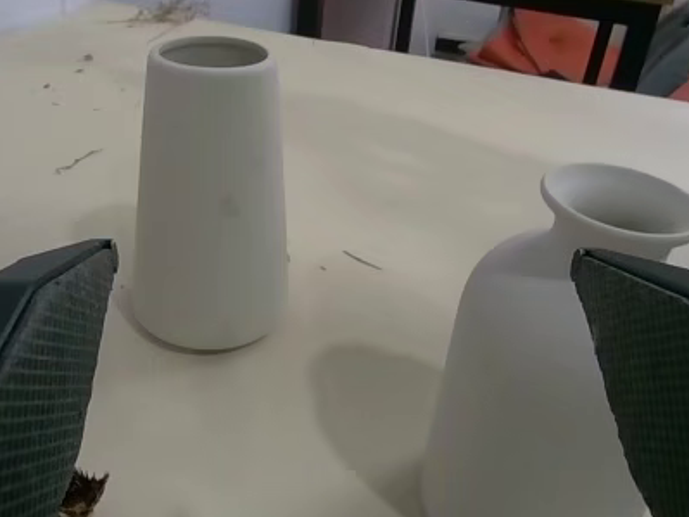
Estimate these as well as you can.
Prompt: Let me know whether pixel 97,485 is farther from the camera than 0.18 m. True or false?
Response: true

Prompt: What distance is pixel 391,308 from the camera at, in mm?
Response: 344 mm

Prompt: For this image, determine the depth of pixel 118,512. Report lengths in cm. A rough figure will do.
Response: 23 cm

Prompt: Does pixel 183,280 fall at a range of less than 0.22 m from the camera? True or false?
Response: false

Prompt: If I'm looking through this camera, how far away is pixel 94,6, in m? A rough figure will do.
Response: 0.77 m

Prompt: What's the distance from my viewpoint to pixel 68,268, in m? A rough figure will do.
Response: 0.08 m

